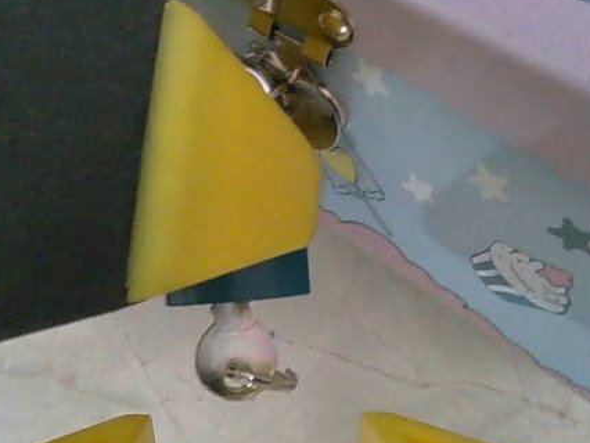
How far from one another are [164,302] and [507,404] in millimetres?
114

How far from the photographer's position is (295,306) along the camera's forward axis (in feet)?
0.584

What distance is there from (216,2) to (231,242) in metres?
0.057

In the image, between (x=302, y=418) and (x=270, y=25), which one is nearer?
(x=270, y=25)

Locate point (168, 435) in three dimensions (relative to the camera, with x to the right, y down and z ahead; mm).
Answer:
(-43, 73, 180)

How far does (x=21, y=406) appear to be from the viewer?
0.639 feet

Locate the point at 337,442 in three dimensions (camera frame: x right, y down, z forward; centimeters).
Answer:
(1.3, 6.8, 16.8)

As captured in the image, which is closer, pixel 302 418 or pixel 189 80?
pixel 189 80

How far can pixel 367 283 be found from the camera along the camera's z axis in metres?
0.174

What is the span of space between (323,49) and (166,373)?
0.133 m

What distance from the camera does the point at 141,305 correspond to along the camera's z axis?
0.191m

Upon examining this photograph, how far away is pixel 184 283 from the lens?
6.3cm

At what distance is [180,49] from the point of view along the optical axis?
6.2cm

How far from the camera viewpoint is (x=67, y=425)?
0.189 m

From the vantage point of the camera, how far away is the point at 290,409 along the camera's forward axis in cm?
17.2

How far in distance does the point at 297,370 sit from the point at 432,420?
0.043 metres

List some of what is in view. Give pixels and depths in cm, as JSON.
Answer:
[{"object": "padlock", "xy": [236, 346], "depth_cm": 9.0}]

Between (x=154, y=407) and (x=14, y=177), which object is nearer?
(x=14, y=177)
